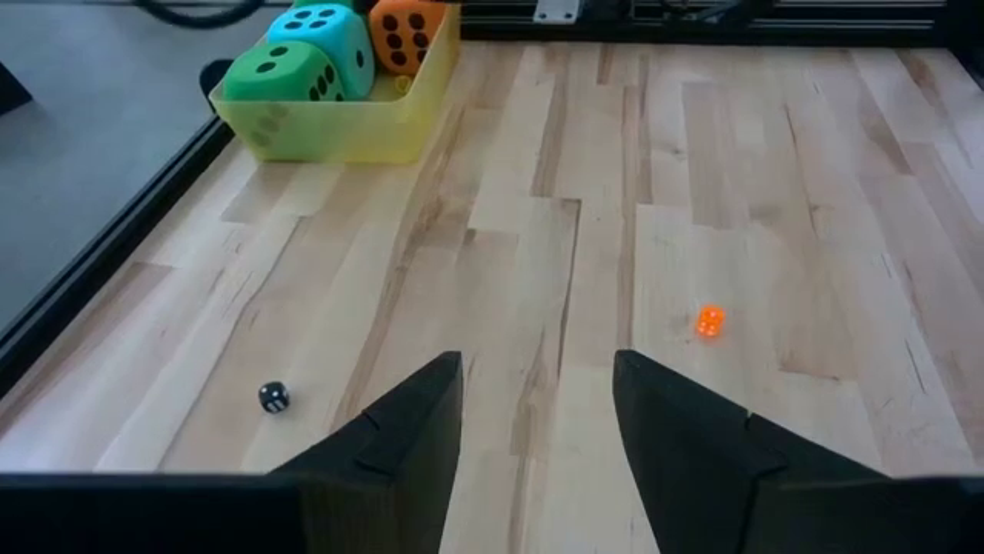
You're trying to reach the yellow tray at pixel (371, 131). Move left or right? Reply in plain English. With the gripper as reference, the yellow tray at pixel (371, 131) sits to the left.
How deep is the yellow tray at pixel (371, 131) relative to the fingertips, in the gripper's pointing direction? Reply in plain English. Along the gripper's pointing direction, the yellow tray at pixel (371, 131) lies ahead of the fingertips by 0.354 metres.
